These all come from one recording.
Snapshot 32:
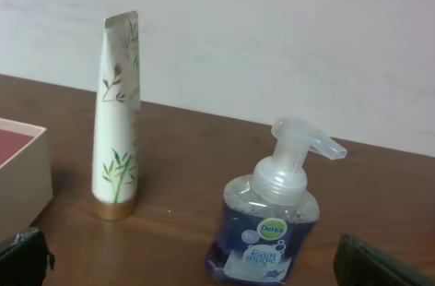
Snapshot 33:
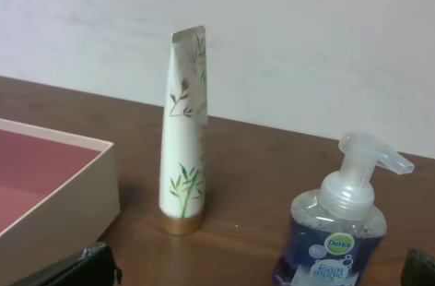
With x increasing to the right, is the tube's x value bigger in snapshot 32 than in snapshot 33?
no
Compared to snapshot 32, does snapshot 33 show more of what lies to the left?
yes
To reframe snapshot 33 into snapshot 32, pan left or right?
right
